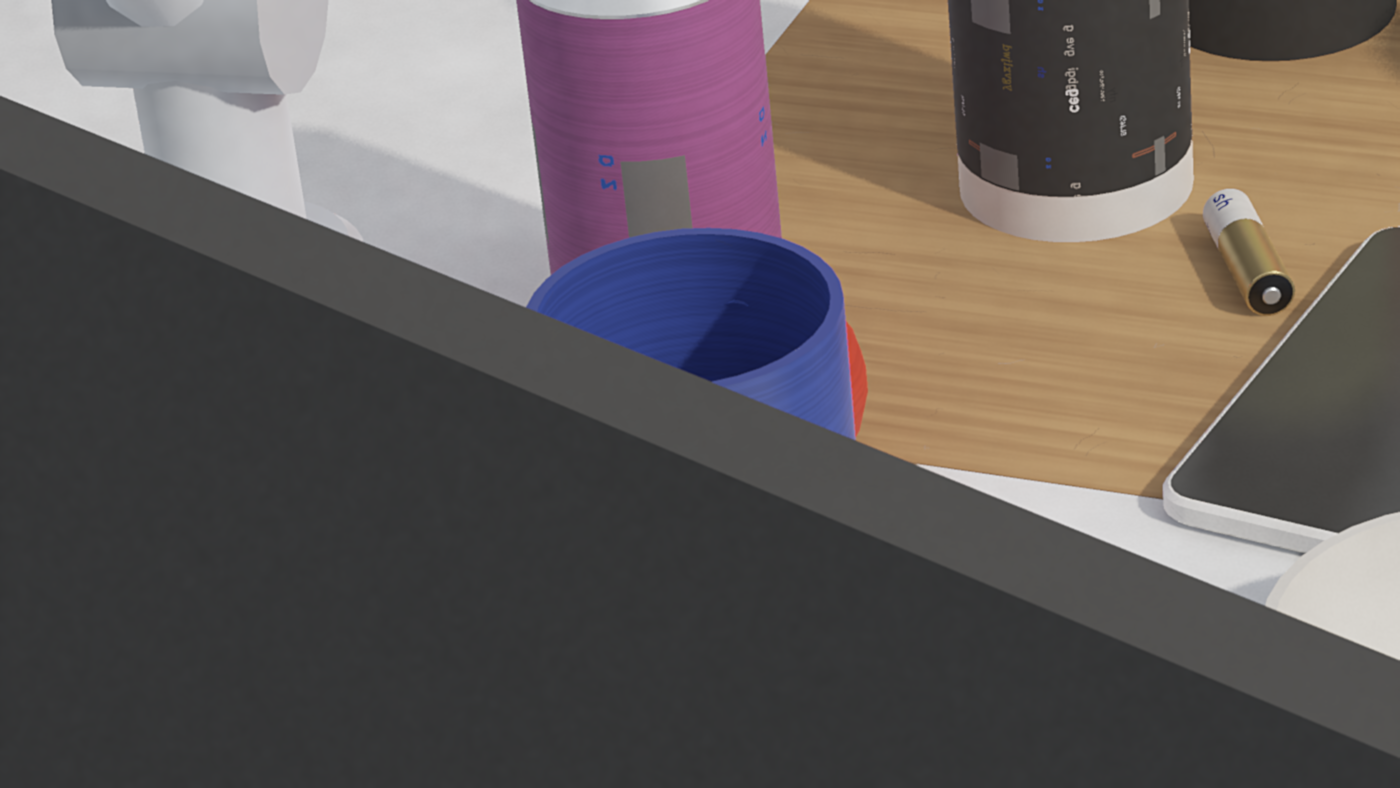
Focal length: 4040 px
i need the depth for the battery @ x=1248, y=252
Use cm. The battery @ x=1248, y=252 has a depth from the camera of 114 cm.
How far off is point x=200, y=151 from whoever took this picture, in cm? The camera is separated from point x=200, y=151 by 111 cm.
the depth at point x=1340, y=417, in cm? Point x=1340, y=417 lies at roughly 107 cm from the camera.
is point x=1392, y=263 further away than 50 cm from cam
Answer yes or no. Yes
